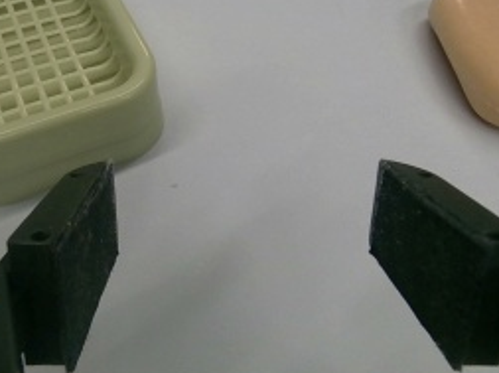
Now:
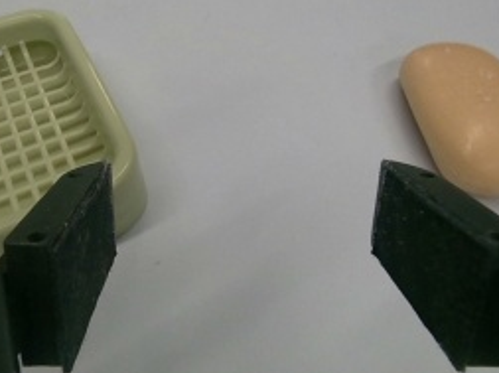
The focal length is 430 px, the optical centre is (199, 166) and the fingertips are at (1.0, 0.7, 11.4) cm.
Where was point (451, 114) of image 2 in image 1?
[486, 46]
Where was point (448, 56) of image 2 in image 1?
out of view
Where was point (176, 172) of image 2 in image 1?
[194, 100]
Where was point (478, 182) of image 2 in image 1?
out of view
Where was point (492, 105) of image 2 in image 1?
out of view
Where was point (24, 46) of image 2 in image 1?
out of view
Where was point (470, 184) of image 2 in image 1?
out of view
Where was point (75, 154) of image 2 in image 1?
[91, 77]
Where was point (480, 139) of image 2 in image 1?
out of view
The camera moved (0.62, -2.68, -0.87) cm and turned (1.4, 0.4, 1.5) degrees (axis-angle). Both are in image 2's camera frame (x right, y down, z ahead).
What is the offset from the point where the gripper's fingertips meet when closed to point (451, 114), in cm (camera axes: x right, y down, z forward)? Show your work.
Match in image 1: (486, 46)
Lens distortion: small
With the camera's turn undone = (486, 46) rotated by (-1.4, -0.4, -1.5) degrees = (477, 50)
Disparity in y = 50 - 114 = -64 px
Pixels from centre = 50 - 166 = -116 px
Depth = (focal length · move down - pixels from centre · move ahead) / disparity = (430 · (-2.68) - (-116) · (-0.87)) / (-64) = (-1152.4 - 100.92) / (-64) = -1253.32 / (-64) = 19.6 cm
Right of the camera = (x - centre x) · depth / focal length = (451 - 199) · 19.6 / 430 = 11.5 cm
Down from the camera = (y - centre y) · depth / focal length = (114 - 166) · 19.6 / 430 = -2.4 cm
Offset = (right, down, depth) - fingertips = (11.5, -2.4, 19.6) - (1.0, 0.7, 11.4) = (10.5, -3.1, 8.2) cm
Between the fingers? no
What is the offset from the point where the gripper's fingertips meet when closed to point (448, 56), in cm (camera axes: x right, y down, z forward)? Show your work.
Match in image 1: out of view, so can't triangulate
Estimated depth ≈ 21.8 cm
Right of the camera ≈ 12.8 cm
Down from the camera ≈ -5.6 cm
Offset = (right, down, depth) - fingertips = (12.8, -5.6, 21.8) - (1.0, 0.7, 11.4) = (11.8, -6.3, 10.4) cm
Between the fingers? no
